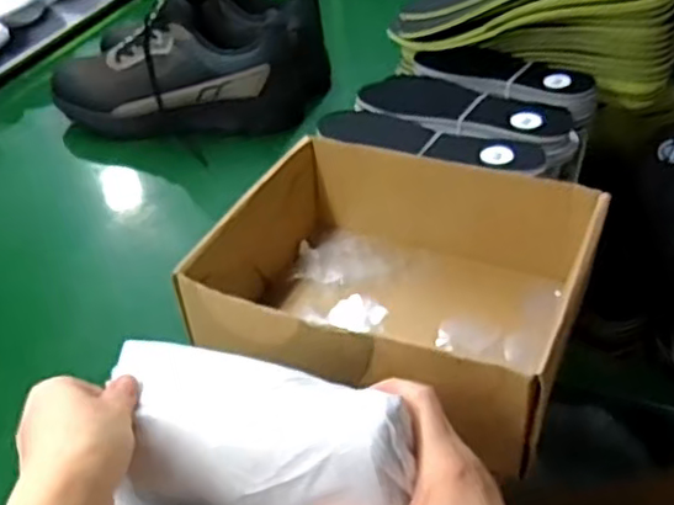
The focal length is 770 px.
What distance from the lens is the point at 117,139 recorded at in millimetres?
931

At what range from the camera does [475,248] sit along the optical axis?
68.5cm

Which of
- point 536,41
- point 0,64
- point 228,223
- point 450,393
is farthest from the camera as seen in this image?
point 0,64

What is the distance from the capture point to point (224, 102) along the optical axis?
901mm

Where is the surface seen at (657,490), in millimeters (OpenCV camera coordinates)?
(361, 269, 877)

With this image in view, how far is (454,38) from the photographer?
2.841 feet

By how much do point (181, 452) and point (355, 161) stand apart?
13.54 inches

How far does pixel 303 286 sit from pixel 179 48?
15.07 inches

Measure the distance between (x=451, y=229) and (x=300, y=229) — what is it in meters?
0.14

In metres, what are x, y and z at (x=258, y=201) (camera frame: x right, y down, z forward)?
(-0.065, -0.042, 0.627)

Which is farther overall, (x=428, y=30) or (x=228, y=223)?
(x=428, y=30)

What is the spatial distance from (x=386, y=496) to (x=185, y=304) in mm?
227

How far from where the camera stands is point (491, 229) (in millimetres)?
665

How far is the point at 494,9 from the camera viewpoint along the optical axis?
2.743ft

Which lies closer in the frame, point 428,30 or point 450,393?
point 450,393

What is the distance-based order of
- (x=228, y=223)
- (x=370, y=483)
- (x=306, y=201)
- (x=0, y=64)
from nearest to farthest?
(x=370, y=483)
(x=228, y=223)
(x=306, y=201)
(x=0, y=64)

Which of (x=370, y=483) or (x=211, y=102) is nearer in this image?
(x=370, y=483)

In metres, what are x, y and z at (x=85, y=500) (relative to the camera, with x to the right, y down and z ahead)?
(-0.113, 0.112, 0.342)

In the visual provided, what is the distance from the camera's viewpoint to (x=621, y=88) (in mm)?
836

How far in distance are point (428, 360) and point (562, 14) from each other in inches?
19.32

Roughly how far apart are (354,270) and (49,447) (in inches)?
13.88

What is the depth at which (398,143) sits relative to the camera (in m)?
0.70

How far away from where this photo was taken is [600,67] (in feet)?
2.72
